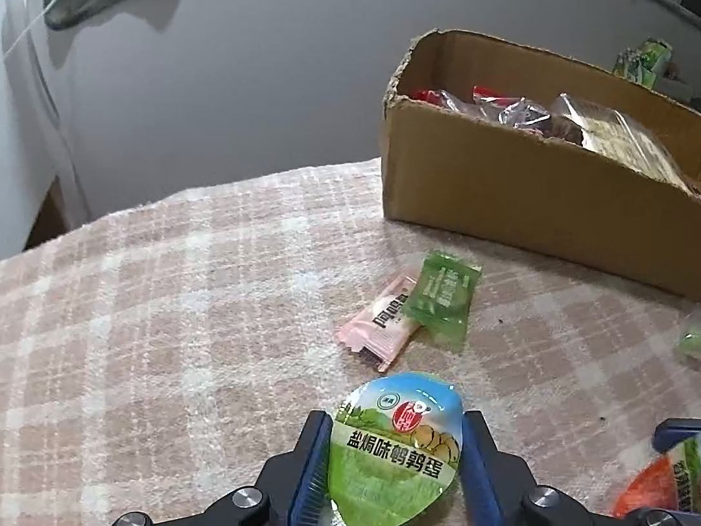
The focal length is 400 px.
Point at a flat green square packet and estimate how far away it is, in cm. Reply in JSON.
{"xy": [442, 294], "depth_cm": 15.5}
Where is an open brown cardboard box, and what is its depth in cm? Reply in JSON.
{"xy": [564, 211], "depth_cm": 15.8}
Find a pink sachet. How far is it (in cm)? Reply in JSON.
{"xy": [380, 323], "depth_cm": 14.7}
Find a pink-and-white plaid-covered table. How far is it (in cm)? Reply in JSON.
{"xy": [113, 343], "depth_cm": 13.5}
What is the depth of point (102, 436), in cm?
11.3
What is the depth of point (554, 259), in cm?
18.5
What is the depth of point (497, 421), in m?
0.133
